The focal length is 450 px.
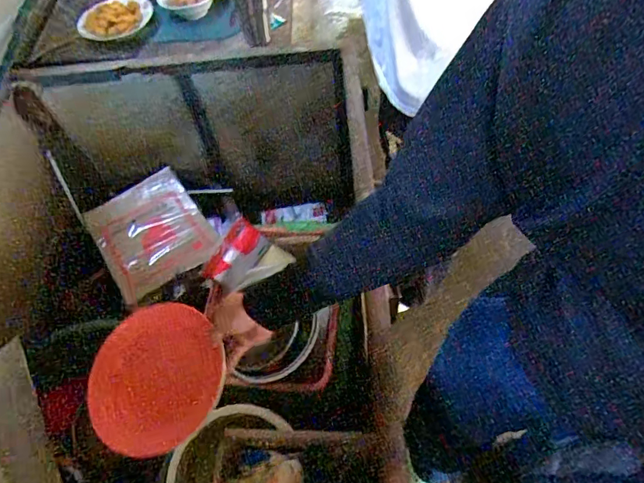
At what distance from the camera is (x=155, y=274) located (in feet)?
3.705

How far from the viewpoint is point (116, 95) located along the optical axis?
3.580ft

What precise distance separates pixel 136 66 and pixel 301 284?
64.1 centimetres

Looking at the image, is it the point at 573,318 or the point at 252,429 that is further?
the point at 252,429

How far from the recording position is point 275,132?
132.1 cm

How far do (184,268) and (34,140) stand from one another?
0.476 meters

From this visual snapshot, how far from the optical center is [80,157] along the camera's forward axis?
1232 millimetres

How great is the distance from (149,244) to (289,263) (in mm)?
410

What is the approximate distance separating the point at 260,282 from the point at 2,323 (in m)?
0.547

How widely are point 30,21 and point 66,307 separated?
2.021 feet

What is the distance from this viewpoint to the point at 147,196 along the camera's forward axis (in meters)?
1.274

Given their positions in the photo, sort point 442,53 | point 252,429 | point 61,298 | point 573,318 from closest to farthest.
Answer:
point 573,318 < point 442,53 < point 252,429 < point 61,298

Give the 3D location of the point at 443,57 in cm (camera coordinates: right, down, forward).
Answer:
(19.9, -30.1, 73.2)

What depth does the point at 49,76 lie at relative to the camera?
39.22 inches

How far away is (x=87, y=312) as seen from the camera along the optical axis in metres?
1.013

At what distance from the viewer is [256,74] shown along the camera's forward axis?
43.76 inches

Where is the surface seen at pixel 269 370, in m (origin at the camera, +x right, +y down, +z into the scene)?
(-0.107, 0.264, 0.915)

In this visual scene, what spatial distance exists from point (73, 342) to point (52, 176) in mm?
469

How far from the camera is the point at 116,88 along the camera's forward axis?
3.502ft

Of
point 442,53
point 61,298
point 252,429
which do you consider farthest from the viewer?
point 61,298

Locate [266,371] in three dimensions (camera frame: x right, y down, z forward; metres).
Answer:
(-0.114, 0.265, 0.914)

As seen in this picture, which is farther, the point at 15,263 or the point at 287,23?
the point at 287,23

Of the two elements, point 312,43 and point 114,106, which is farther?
point 312,43
